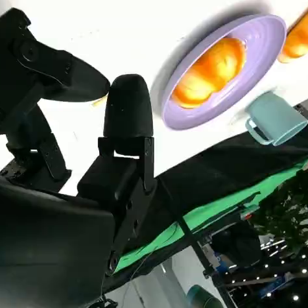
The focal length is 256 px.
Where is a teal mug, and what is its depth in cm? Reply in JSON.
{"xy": [275, 120], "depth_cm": 50.5}
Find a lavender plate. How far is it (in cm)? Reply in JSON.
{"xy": [266, 37], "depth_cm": 34.4}
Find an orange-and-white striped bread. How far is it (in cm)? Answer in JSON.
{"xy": [210, 71], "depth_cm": 30.3}
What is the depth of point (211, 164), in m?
0.944
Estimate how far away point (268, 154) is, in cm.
94.4
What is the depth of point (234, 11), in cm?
28.7
